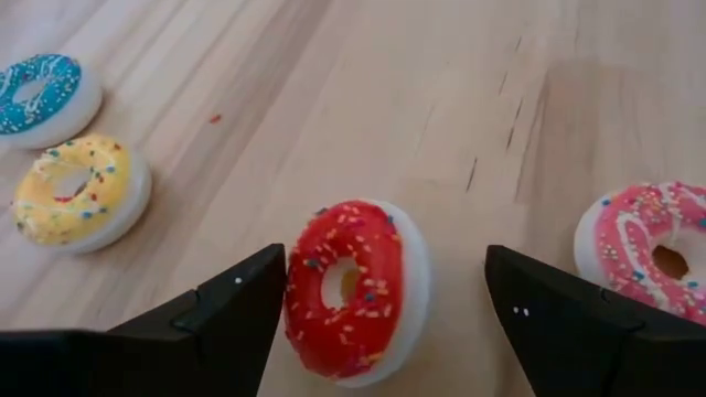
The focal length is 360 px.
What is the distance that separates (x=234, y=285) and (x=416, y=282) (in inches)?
1.75

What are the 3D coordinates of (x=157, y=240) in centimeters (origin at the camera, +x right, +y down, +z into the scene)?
(-7.4, 1.4, 13.2)

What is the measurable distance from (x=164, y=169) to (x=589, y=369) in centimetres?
15.4

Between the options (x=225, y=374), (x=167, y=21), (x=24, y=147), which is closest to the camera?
(x=225, y=374)

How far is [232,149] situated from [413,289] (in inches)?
3.85

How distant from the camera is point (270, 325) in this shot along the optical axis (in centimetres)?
9.3

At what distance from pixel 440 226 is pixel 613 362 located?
0.216 feet

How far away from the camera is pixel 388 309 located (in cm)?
8.7

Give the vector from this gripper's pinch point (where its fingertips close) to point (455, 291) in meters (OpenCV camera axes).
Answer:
(0.021, 0.009, 0.002)

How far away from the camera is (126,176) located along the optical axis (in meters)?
0.130

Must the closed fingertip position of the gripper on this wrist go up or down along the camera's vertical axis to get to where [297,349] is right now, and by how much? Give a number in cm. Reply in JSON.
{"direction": "down", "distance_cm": 1.9}

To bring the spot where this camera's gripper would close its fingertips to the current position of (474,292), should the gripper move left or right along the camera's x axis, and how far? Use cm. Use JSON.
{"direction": "right", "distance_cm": 2.7}

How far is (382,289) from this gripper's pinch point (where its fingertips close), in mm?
22

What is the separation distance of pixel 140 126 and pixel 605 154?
0.626ft

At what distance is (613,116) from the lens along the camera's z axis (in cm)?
13.3

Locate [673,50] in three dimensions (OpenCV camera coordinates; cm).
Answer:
(12.9, -6.2, 14.4)

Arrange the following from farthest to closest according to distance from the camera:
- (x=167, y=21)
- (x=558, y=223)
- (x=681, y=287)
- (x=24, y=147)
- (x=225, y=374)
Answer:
1. (x=167, y=21)
2. (x=24, y=147)
3. (x=558, y=223)
4. (x=681, y=287)
5. (x=225, y=374)

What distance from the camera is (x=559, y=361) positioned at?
7.4cm

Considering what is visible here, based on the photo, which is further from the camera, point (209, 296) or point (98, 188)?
point (98, 188)

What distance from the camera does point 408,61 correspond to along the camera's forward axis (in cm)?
15.9

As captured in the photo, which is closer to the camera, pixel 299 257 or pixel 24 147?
pixel 299 257

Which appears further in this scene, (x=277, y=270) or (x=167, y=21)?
(x=167, y=21)

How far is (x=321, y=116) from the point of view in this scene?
151mm

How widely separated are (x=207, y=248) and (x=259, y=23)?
0.406 feet

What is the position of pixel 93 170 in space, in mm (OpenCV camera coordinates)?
(-97, -12, 130)

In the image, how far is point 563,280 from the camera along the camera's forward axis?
3.11 inches

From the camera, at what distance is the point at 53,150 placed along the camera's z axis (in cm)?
13.7
